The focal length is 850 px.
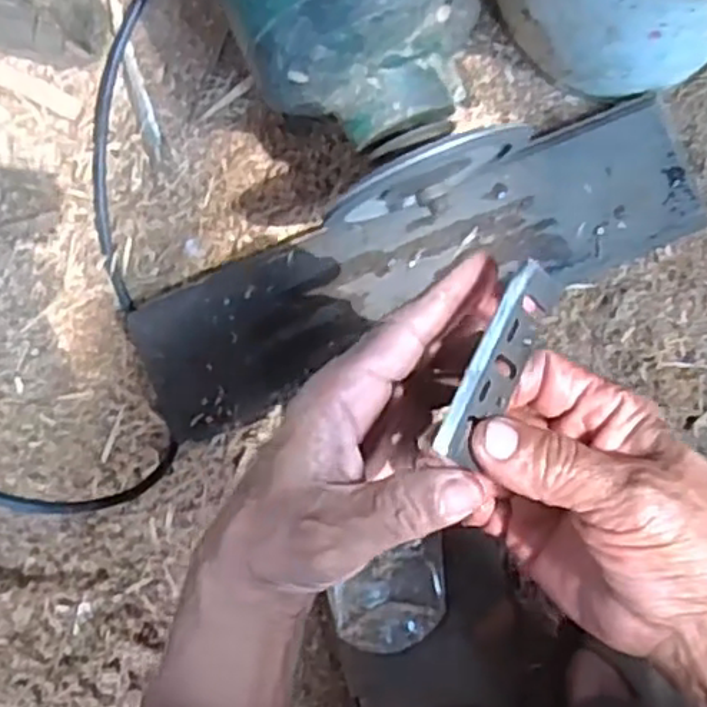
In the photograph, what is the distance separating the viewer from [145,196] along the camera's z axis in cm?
59.9

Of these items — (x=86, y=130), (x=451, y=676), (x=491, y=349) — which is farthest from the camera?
(x=86, y=130)

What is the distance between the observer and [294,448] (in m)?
0.336

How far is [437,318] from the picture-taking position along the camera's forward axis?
0.341 metres

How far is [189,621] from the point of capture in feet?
1.191

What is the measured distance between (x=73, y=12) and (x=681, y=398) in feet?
1.546

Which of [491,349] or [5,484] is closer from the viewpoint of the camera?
[491,349]

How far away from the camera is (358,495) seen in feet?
1.064

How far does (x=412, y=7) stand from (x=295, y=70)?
66mm

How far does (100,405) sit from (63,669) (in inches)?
6.95

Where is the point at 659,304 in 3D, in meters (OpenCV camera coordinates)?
(0.211, -0.034, 0.566)

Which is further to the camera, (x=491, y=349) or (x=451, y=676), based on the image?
(x=451, y=676)

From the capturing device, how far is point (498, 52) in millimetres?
586

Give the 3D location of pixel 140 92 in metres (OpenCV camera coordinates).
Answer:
(-0.145, -0.183, 0.607)

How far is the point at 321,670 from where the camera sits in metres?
0.606

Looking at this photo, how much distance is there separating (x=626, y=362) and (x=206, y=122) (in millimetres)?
335

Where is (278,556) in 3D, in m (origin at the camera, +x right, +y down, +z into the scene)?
(-0.027, 0.075, 0.327)

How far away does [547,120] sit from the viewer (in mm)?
585

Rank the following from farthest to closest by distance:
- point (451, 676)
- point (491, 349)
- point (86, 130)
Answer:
point (86, 130), point (451, 676), point (491, 349)

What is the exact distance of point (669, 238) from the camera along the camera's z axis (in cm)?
54.5

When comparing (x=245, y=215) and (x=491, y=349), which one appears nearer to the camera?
(x=491, y=349)

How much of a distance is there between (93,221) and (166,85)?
0.107 m

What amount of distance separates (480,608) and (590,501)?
0.268 m
